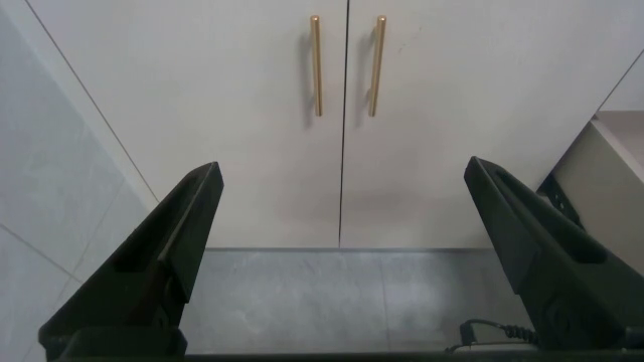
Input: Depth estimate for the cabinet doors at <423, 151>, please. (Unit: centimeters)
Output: 57.8 cm
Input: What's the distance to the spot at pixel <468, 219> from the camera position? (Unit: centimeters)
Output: 74.6 cm
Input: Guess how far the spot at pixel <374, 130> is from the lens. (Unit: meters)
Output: 0.539 m
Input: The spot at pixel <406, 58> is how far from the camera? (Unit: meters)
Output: 0.442 m
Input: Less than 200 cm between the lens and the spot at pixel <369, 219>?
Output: yes
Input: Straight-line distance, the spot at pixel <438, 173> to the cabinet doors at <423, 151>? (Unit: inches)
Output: 2.9 in
